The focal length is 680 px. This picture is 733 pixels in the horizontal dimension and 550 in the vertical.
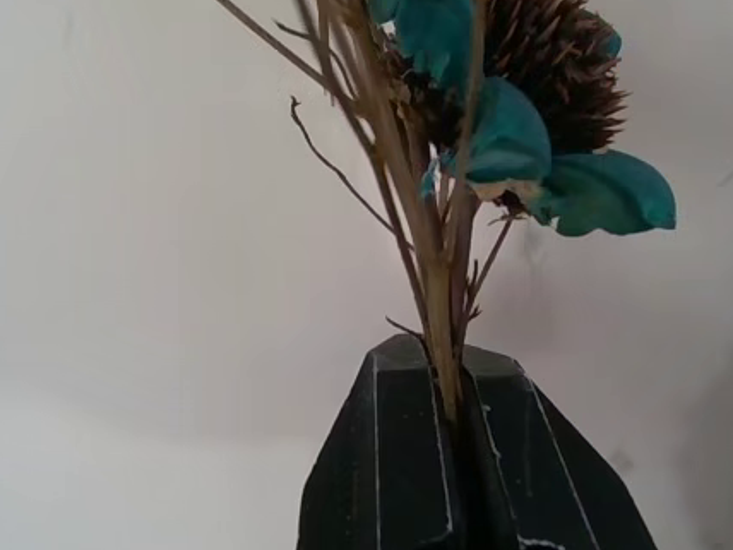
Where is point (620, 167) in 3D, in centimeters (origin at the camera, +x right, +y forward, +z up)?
(3.5, 9.4, 1.5)

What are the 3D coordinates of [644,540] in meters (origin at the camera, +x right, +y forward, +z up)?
(0.026, 0.062, -0.025)

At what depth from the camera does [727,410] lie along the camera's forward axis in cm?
15.7

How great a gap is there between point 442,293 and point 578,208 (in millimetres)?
23

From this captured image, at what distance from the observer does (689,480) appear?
0.155m

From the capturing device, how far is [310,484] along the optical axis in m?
0.068

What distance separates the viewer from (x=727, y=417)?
0.157 m

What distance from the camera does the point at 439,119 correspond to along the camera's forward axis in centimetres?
9.0

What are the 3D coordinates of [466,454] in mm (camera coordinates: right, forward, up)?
(11, 73, -20)

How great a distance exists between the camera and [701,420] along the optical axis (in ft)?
0.514

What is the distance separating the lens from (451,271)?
0.293ft

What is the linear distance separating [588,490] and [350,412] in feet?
0.087

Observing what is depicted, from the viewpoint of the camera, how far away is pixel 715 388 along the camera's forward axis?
0.158 metres

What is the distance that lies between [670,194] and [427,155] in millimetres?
36

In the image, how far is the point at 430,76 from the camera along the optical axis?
0.291ft
